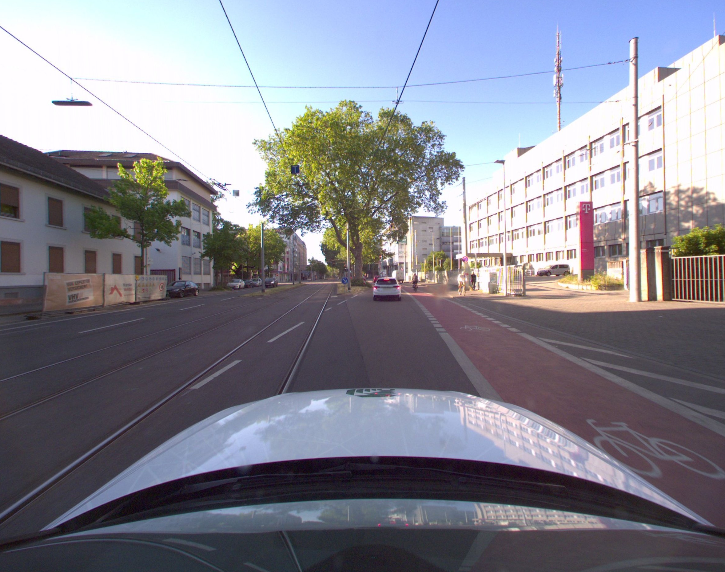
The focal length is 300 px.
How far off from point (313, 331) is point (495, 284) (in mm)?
17156

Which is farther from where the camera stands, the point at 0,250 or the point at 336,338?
the point at 0,250

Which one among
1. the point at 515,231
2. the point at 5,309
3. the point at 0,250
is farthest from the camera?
the point at 515,231

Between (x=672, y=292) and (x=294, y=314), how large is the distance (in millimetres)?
17022

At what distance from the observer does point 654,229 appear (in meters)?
33.0

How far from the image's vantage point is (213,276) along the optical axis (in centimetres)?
4744

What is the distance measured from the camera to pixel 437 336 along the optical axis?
7.38 m

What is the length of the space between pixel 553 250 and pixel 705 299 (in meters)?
39.8

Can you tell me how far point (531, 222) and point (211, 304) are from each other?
180ft

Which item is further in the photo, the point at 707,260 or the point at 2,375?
the point at 707,260

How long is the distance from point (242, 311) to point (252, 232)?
164 ft

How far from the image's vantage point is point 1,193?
56.1 feet

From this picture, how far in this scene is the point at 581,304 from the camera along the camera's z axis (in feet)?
44.2

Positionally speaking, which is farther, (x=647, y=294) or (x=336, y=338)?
(x=647, y=294)

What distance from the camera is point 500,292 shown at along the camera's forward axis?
20.9 metres

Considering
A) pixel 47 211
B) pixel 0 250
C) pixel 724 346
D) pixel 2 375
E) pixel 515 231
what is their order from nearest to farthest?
pixel 2 375, pixel 724 346, pixel 0 250, pixel 47 211, pixel 515 231

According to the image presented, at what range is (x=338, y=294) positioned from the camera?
24877 millimetres

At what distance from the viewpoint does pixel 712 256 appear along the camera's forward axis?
501 inches

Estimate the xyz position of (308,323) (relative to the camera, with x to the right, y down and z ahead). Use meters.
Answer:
(-1.78, 1.21, 9.96)

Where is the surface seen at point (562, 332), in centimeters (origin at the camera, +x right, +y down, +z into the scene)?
(517, 120, 770)

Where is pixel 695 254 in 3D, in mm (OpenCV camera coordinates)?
(15019, -1405, 13227)

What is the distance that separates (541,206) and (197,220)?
5573cm

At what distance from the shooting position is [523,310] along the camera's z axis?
485 inches
